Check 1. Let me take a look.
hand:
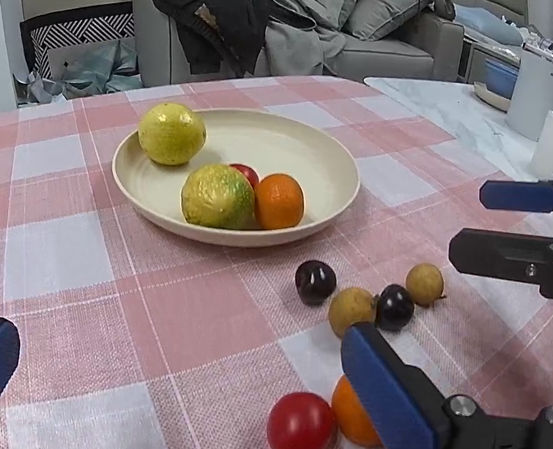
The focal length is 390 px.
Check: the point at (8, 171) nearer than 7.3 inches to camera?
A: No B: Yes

A: No

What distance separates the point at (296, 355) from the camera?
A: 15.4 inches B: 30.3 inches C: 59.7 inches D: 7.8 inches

D: 7.8 inches

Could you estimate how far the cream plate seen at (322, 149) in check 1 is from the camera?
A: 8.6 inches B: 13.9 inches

B: 13.9 inches

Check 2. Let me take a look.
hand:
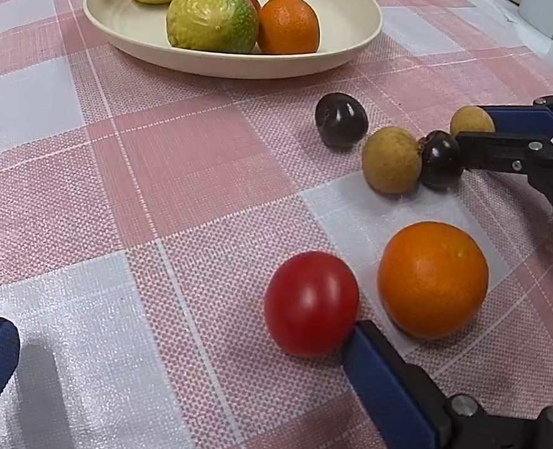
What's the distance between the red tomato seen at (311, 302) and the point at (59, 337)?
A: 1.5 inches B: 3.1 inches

B: 3.1 inches

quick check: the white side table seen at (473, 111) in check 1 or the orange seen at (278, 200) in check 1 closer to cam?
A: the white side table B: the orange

B: the orange

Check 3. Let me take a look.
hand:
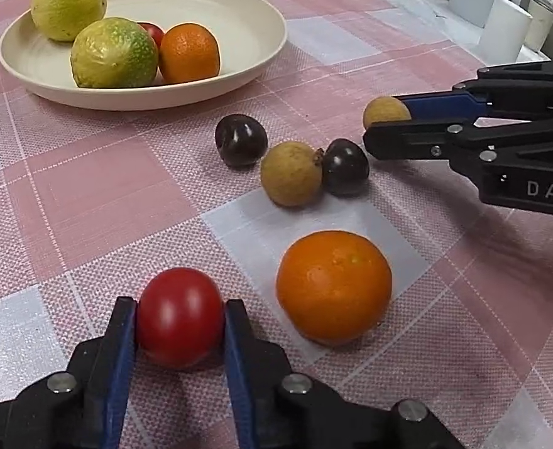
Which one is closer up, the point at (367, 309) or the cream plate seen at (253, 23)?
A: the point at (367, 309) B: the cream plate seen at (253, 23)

A: the point at (367, 309)

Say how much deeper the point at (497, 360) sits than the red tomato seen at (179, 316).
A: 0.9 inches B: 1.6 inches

B: 1.6 inches

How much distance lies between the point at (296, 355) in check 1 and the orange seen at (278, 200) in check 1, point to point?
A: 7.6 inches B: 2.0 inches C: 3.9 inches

C: 3.9 inches

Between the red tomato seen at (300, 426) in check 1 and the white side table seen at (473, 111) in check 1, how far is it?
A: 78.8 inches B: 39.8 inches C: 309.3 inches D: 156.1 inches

B: 39.8 inches

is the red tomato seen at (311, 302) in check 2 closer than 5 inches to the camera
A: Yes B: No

A: Yes

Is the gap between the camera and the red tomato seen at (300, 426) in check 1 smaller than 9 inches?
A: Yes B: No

A: Yes

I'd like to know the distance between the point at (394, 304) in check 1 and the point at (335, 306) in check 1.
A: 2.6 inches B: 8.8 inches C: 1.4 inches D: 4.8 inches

C: 1.4 inches

